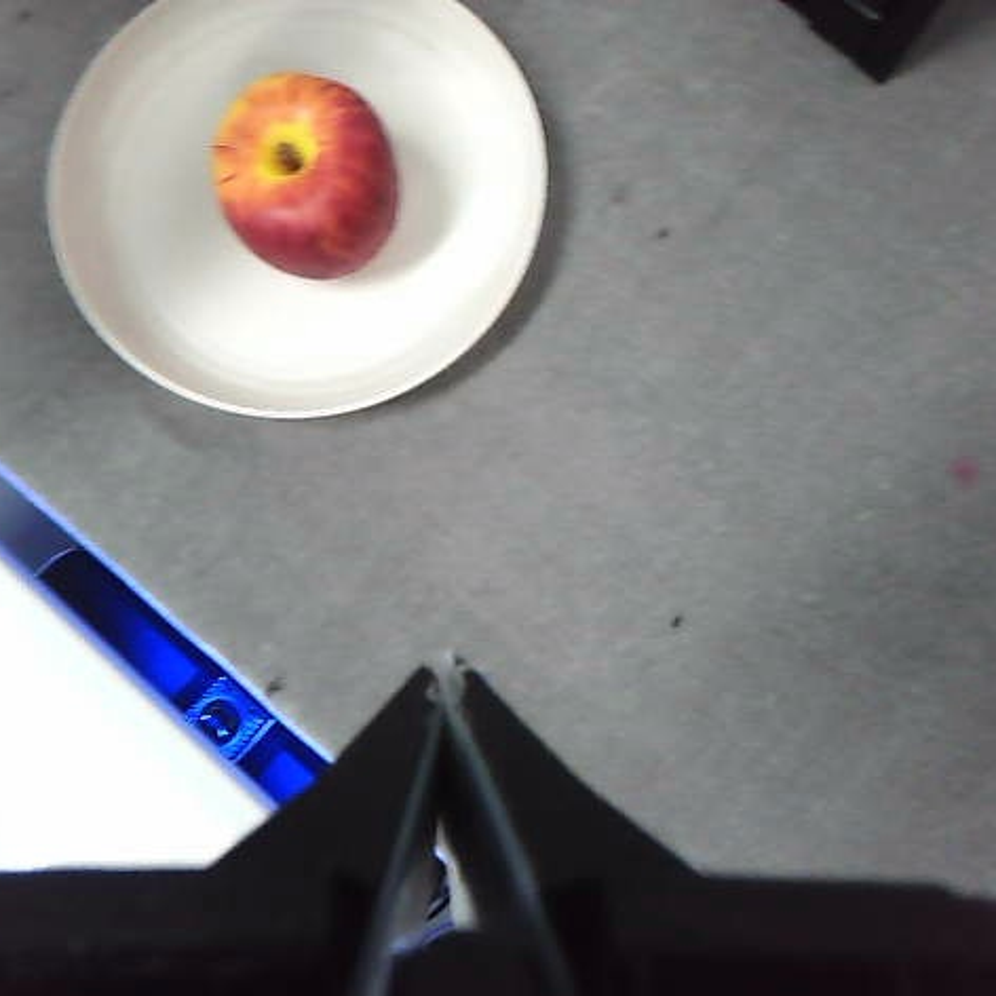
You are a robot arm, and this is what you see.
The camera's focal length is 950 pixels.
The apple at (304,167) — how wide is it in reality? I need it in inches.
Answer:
Looks like 2.6 inches.
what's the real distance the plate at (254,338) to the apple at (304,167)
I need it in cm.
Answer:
7.8 centimeters
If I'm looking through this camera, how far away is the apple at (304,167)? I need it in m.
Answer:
0.348 meters, roughly.
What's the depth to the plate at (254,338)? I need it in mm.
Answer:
Estimated at 396 millimeters.
